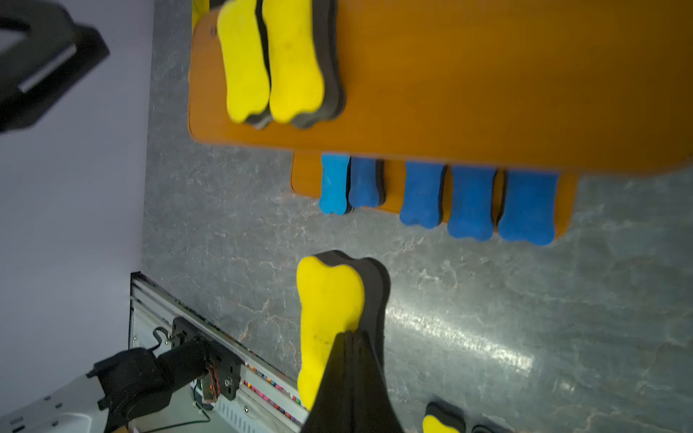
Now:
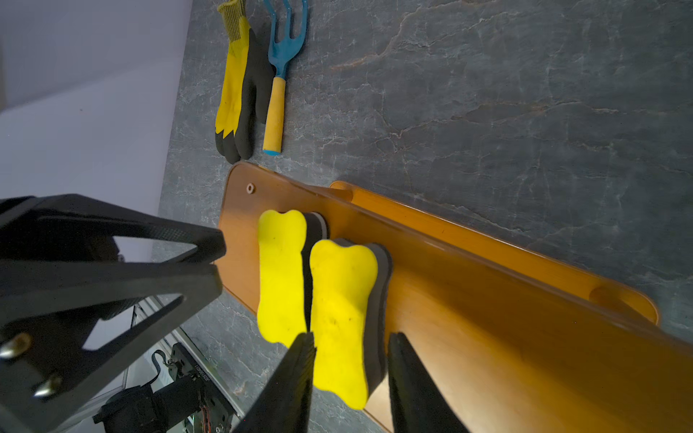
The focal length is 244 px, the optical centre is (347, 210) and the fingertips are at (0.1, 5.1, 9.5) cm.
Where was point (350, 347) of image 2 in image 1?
[304, 56]
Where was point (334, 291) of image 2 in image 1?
[285, 19]
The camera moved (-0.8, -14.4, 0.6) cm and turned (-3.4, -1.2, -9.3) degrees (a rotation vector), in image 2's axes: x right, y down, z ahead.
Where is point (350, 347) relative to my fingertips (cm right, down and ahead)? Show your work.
In image 1: (304, 56)
Lens distortion: small
Without the rotation = (304, 56) rotated by (3.4, 1.2, 9.3) degrees = (335, 31)
Disparity in y = 31 - 347 = -316 px
Pixels from centre = 31 - 210 = -179 px
Depth = (focal length * move down - pixels from centre * move ahead) / disparity = (244 * (-14.4) - (-179) * 0.6) / (-316) = (-3513.6 - (-107.4)) / (-316) = -3406.2 / (-316) = 10.8 cm
Right of the camera ≈ 0.1 cm
Down from the camera ≈ 5.7 cm
Offset = (right, down, depth) - fingertips = (0.1, 5.7, 10.8) - (0.1, 5.1, 9.5) = (0.0, 0.6, 1.3) cm
Between the fingers? maybe
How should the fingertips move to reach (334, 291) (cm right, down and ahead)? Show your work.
In image 1: (285, 19)
Lens distortion: small
Without the rotation = (285, 19) rotated by (3.4, 1.2, 9.3) degrees = (322, -12)
Disparity in y = -12 - 291 = -303 px
Pixels from centre = -12 - 210 = -222 px
Depth = (focal length * move down - pixels from centre * move ahead) / disparity = (244 * (-14.4) - (-222) * 0.6) / (-303) = (-3513.6 - (-133.2)) / (-303) = -3380.4 / (-303) = 11.2 cm
Right of the camera ≈ -0.6 cm
Down from the camera ≈ 3.5 cm
Offset = (right, down, depth) - fingertips = (-0.6, 3.5, 11.2) - (0.1, 5.1, 9.5) = (-0.7, -1.6, 1.7) cm
Between the fingers? no
